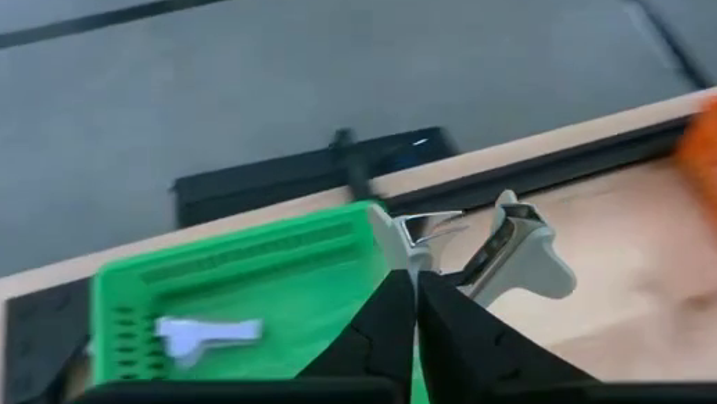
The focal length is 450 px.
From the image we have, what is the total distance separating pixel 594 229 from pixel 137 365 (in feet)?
0.941

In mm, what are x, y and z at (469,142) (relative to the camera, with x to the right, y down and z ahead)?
(334, -178, 1340)

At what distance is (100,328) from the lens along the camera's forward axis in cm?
22.1

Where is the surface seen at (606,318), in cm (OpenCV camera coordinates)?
(15.3, 7.2, 26.7)

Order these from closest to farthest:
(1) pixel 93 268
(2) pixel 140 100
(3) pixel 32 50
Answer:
(1) pixel 93 268 → (2) pixel 140 100 → (3) pixel 32 50

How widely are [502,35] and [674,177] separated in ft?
4.485

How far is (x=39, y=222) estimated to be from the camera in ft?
4.200

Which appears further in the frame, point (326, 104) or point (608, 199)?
point (326, 104)

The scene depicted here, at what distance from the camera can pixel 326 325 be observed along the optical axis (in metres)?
0.266

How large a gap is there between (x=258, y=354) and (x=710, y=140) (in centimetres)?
30.7

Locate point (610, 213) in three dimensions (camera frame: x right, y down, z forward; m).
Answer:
(0.172, 0.008, 0.298)

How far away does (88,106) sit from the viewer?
4.807 ft

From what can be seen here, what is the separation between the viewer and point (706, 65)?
1427 millimetres

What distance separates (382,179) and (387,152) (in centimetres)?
46.0

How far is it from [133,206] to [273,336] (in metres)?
1.184

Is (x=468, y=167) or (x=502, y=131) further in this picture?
(x=502, y=131)

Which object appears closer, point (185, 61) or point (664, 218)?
point (664, 218)

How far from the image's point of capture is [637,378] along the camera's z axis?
0.251 metres

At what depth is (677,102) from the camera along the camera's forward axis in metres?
0.330

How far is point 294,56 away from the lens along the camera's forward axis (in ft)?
5.011

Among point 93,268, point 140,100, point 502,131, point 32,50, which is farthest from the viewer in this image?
point 32,50

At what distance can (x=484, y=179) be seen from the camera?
0.974 feet

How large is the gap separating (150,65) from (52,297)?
146.5 centimetres
